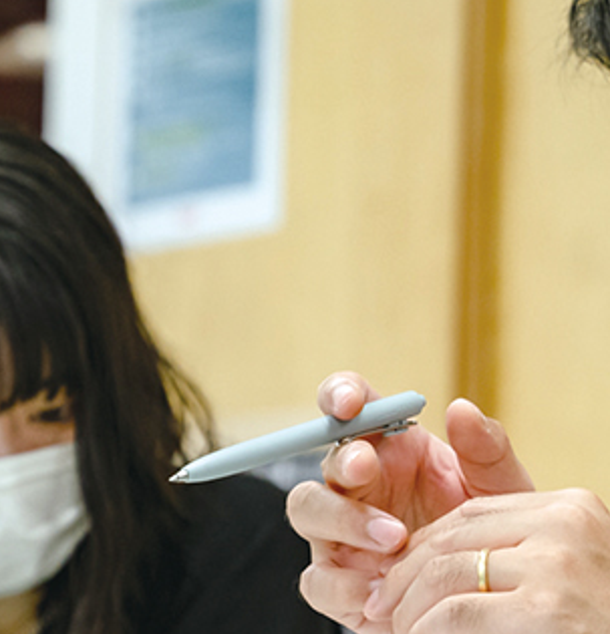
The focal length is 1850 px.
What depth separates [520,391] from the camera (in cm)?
237

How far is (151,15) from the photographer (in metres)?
2.81

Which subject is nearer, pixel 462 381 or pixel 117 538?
pixel 117 538

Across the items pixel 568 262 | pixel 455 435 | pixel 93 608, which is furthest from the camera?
pixel 568 262

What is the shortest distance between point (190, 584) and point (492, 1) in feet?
4.12

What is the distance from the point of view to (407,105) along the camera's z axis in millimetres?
2494

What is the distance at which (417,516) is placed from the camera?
3.73ft

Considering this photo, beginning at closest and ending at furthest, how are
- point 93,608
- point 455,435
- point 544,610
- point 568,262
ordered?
point 544,610 → point 455,435 → point 93,608 → point 568,262

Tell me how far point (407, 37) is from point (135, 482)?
1.20 m

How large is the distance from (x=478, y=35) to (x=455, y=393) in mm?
476

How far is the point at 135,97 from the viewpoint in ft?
9.19

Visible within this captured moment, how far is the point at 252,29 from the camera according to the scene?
269cm

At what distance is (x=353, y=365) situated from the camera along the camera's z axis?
2510mm

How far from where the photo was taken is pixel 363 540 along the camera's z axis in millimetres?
1027

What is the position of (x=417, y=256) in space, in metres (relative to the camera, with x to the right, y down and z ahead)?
(0.15, -0.08, 2.46)

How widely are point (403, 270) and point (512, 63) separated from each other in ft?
1.00

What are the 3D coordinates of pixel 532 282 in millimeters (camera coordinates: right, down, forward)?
(292, -44, 2379)

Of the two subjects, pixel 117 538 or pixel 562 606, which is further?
pixel 117 538

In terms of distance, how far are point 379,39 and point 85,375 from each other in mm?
1217

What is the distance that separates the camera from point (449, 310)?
2.41 m

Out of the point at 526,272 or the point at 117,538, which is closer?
the point at 117,538

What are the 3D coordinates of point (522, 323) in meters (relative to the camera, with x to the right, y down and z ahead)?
(0.28, 0.01, 2.39)

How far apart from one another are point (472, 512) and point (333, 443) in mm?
137
